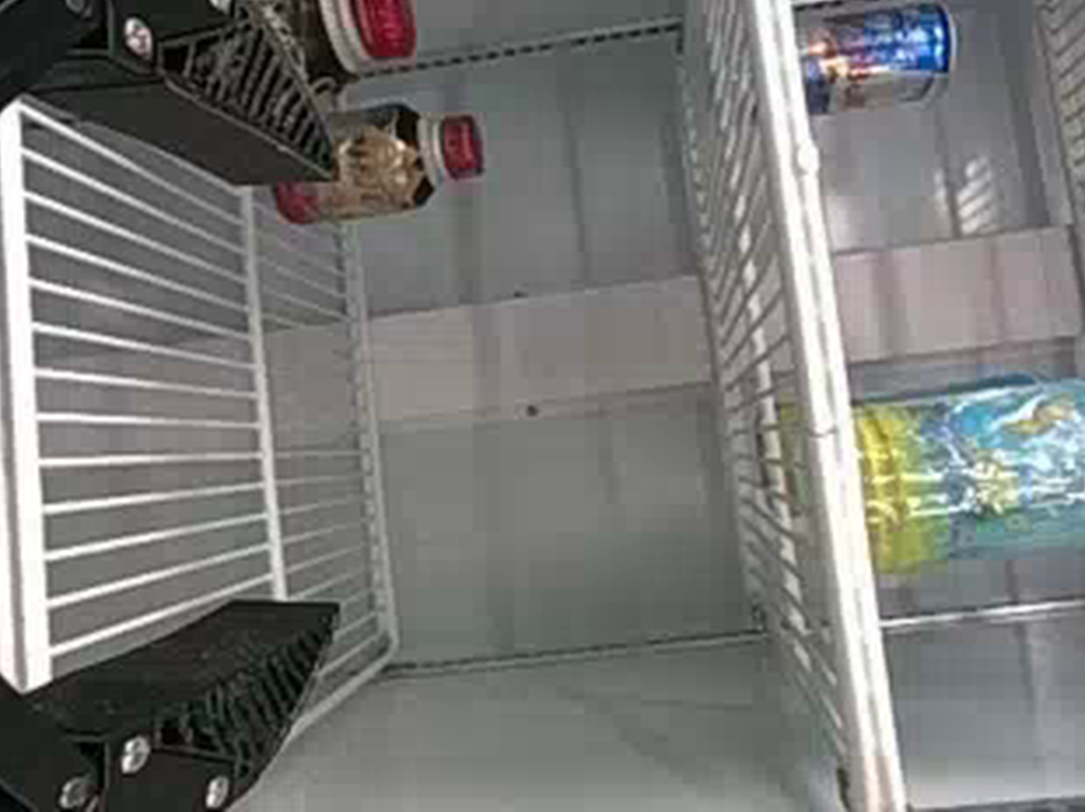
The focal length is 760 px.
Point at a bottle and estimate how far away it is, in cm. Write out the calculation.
Location: (404, 152)
Edges: (368, 108), (385, 212)
Size in the image = sqrt((385 - 368)**2 + (212 - 108)**2) = 105 px
Actual size ~ 6.1 cm
Distance from the camera = focal length * actual size / size in the image = 760 * 6.1 / 105 = 44.2 cm
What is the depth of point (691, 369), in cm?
58.3
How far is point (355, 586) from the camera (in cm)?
59.6
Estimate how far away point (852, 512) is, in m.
0.24
